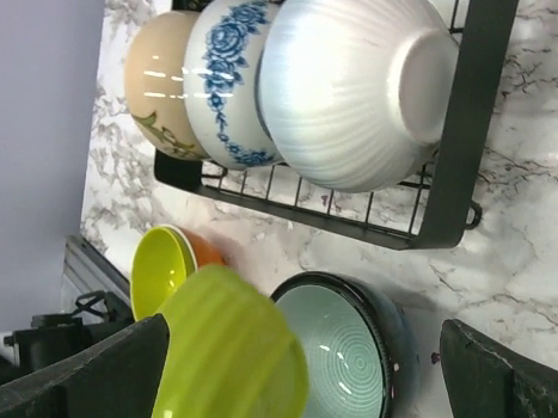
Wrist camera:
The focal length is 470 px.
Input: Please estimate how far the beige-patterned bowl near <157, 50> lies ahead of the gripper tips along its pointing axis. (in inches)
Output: Roughly 9.8 inches.
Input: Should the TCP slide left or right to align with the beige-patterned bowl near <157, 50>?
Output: Left.
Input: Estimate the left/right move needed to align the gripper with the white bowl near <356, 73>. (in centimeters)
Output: 2.4 centimeters to the right.
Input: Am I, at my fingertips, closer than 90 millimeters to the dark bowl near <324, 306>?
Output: No.
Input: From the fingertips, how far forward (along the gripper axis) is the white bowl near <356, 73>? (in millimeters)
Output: Roughly 126 millimeters.
